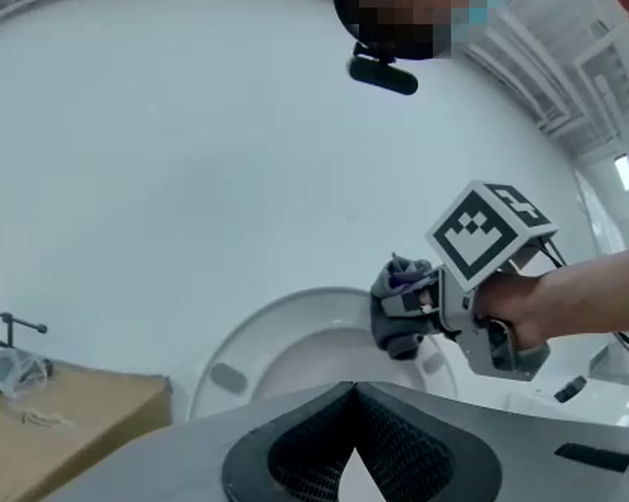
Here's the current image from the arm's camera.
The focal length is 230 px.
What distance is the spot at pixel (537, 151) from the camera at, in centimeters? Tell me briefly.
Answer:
From the viewpoint of this photo, the spot at pixel (537, 151) is 124.0 centimeters away.
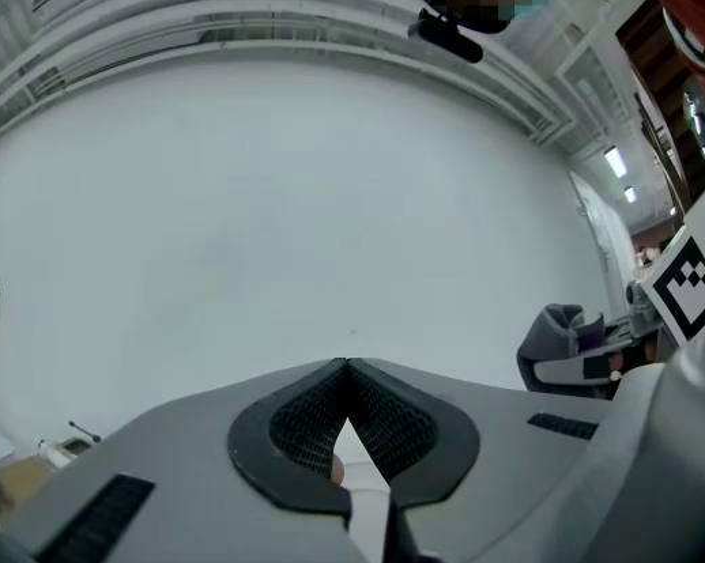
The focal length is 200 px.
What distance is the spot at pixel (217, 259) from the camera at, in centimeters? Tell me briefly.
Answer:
From the viewpoint of this photo, the spot at pixel (217, 259) is 51.3 centimeters away.
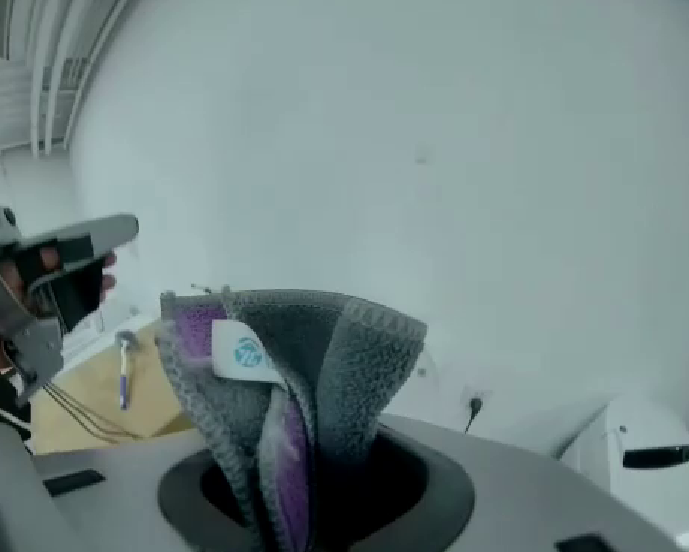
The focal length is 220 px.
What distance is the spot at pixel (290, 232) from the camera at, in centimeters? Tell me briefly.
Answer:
From the viewpoint of this photo, the spot at pixel (290, 232) is 62.0 centimeters away.
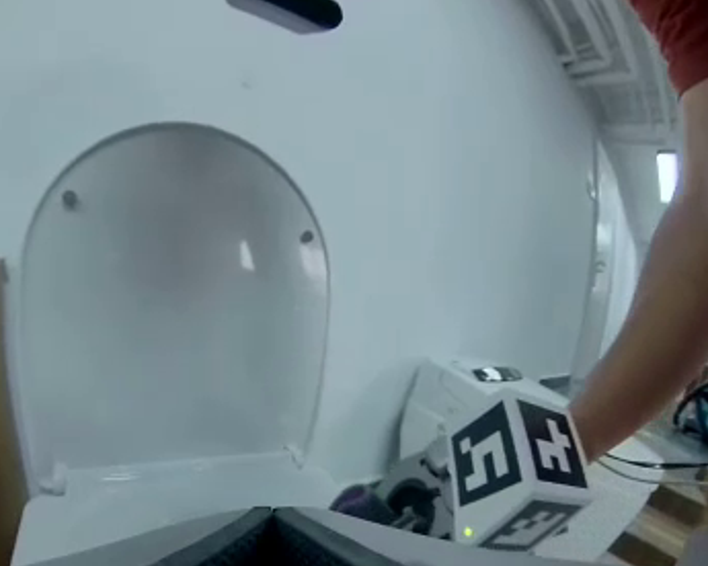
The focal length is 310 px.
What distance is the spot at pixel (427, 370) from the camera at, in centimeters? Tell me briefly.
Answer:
From the viewpoint of this photo, the spot at pixel (427, 370) is 75.5 centimeters away.
